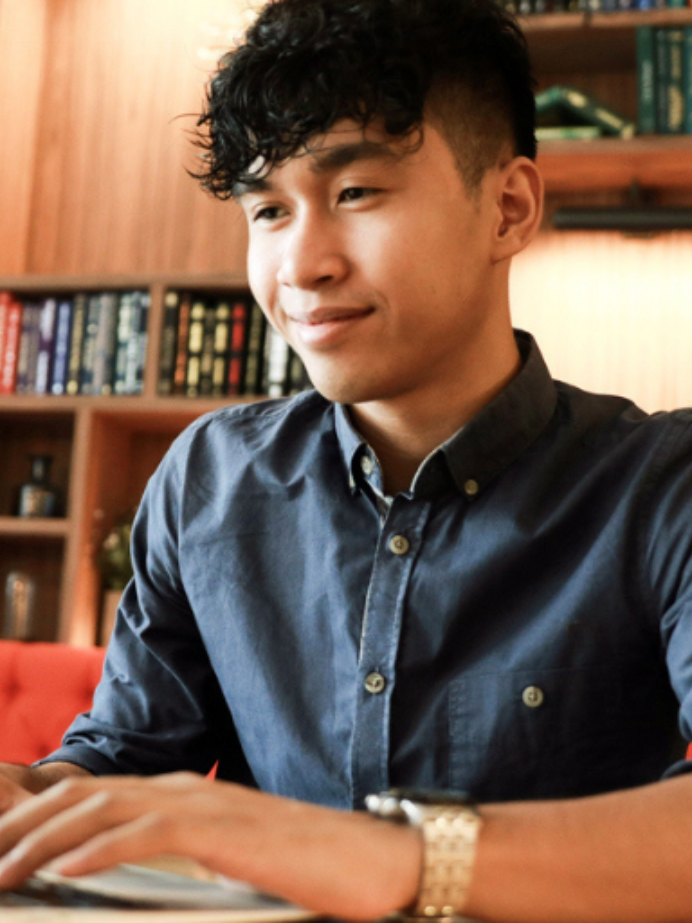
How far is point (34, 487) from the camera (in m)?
3.06
